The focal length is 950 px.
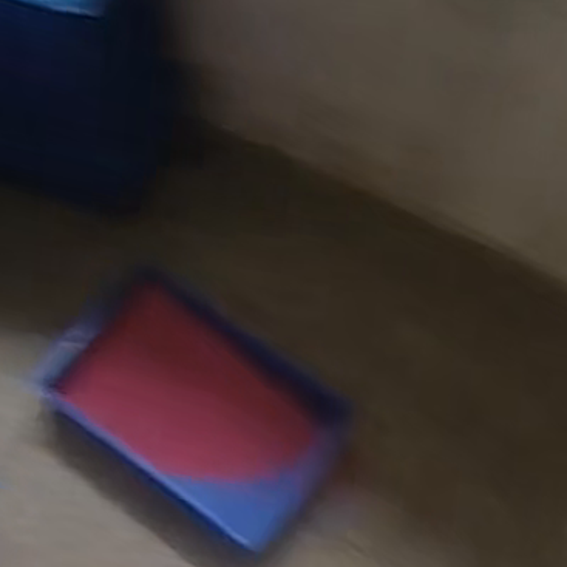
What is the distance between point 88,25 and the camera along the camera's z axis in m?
1.15

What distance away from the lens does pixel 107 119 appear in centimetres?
128.8

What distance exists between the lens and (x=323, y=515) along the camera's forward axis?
139.7 centimetres

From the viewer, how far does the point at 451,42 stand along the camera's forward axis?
135.2 centimetres

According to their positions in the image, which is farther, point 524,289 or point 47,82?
point 524,289

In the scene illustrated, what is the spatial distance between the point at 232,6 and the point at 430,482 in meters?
0.76

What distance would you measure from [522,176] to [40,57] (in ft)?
2.33

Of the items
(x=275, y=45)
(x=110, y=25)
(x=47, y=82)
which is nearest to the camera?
(x=110, y=25)

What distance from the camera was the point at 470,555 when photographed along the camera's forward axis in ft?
4.70

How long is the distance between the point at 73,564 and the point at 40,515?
0.303 feet

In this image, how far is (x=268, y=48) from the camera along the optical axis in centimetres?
142.9

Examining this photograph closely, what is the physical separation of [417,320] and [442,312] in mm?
40

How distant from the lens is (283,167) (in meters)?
1.61

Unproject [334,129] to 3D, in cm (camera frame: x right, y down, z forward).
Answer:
(7.8, -24.1, 157.0)

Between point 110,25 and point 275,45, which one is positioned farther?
point 275,45

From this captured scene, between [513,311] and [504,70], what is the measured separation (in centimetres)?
39.0

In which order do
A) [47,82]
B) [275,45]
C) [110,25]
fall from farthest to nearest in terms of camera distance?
[275,45] > [47,82] > [110,25]

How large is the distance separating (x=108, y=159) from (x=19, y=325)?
0.35 m

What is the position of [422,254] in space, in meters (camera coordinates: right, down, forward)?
(0.221, -0.043, 1.578)

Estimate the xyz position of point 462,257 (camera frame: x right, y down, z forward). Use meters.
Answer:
(0.283, -0.038, 1.571)

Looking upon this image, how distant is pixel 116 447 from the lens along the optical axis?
139.4 centimetres

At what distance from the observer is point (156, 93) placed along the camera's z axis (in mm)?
1247

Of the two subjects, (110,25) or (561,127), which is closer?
(110,25)
